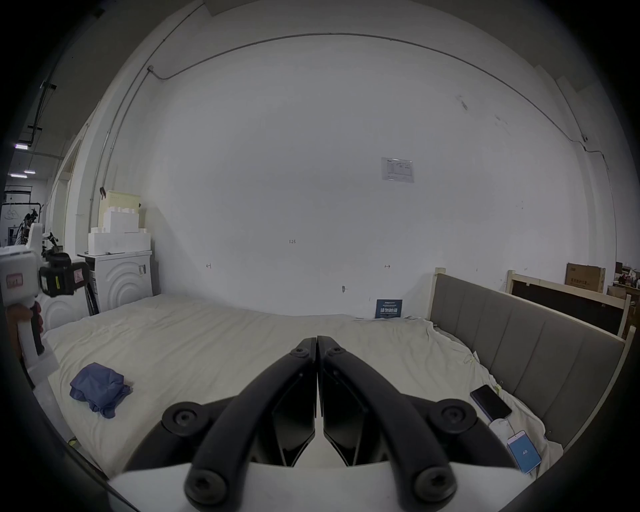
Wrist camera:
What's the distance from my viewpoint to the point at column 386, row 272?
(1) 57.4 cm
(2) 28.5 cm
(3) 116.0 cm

(3)

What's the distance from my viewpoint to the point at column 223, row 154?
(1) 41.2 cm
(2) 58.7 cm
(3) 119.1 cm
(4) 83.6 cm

(3)

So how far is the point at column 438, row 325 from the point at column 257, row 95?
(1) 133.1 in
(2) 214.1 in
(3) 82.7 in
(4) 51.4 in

(3)

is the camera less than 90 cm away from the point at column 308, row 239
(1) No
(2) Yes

(1)

